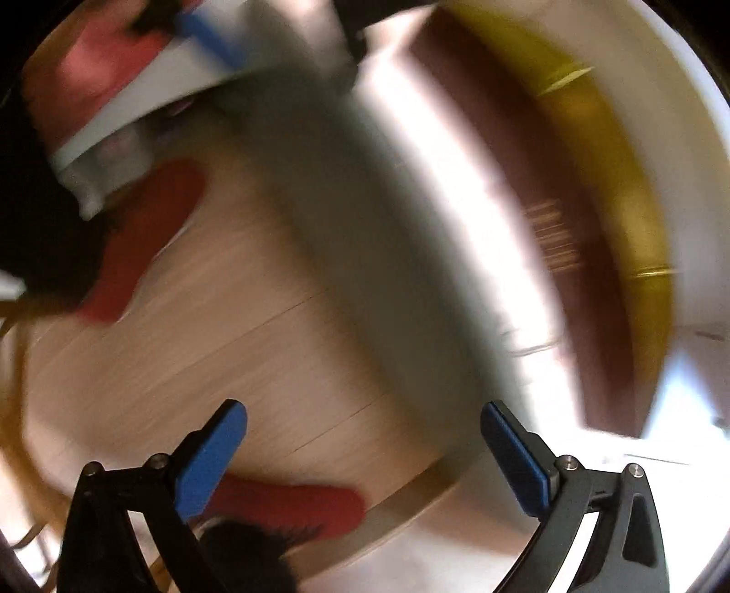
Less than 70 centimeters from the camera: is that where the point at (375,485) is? yes
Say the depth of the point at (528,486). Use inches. Depth: 2.5 inches.
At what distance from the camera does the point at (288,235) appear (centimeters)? It's about 26.7 centimeters away.
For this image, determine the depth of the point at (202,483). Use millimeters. Estimated at 65 millimeters.
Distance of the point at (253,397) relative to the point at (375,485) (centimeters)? My estimate is 17.4 centimeters.
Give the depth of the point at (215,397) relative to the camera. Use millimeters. About 236 millimeters.
